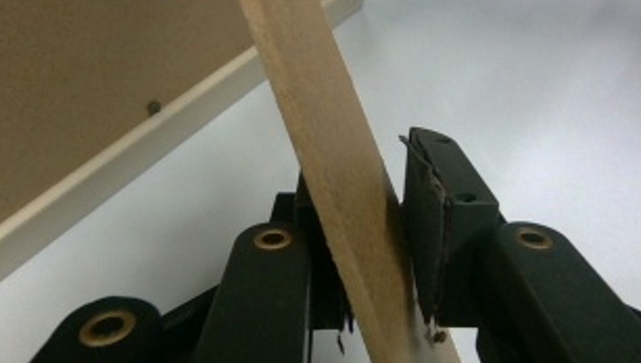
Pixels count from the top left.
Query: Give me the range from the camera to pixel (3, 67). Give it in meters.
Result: 0.117 m
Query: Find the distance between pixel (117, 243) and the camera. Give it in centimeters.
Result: 17.0 cm
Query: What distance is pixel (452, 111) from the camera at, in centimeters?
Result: 20.3 cm
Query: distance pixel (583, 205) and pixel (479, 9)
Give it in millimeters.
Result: 120 mm
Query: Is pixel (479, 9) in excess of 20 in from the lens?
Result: no
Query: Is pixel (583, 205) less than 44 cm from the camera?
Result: yes
